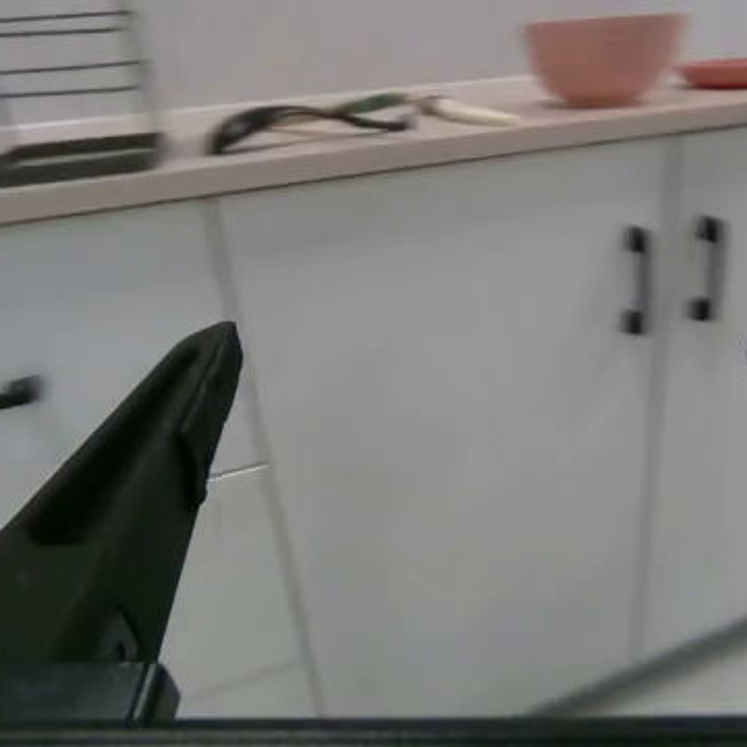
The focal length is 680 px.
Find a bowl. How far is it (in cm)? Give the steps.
Position in the image: (600, 59)
Opposite edges: (531, 67), (674, 58)
Span in the image = √((674 - 531)² + (67 - 58)²) = 143 px
Real span ≈ 13.1 cm
Depth = focal length × real span / span in the image = 680 × 13.1 / 143 = 62.3 cm
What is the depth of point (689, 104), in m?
0.600
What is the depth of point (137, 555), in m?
0.088
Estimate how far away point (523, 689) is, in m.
0.820
